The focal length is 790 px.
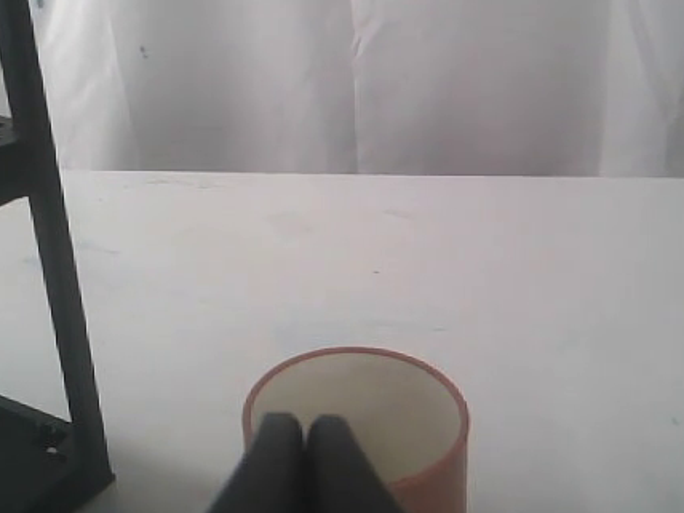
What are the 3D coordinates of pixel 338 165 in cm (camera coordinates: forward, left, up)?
(84.4, 0.4, 9.7)

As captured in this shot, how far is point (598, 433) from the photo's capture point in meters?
0.440

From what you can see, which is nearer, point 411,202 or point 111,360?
point 111,360

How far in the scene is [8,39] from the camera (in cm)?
28.0

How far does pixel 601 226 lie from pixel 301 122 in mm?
317

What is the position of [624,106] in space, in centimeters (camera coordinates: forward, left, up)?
(78.3, -27.1, 14.4)

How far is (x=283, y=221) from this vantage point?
2.298ft

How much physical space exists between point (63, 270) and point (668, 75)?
63.2cm

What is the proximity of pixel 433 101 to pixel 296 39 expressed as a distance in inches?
5.91

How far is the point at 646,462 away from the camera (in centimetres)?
41.9

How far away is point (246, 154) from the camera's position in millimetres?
847

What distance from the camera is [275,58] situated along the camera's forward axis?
79.2 cm

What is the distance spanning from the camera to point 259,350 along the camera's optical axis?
51.2 cm

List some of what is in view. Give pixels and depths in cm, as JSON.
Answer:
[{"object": "pink mug", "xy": [403, 427], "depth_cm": 32.7}, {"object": "white curtain", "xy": [395, 45], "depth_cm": 77.4}]

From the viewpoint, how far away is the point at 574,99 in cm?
78.4

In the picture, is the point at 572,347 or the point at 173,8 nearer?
the point at 572,347

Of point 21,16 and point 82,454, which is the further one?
point 82,454

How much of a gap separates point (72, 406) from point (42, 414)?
46 mm
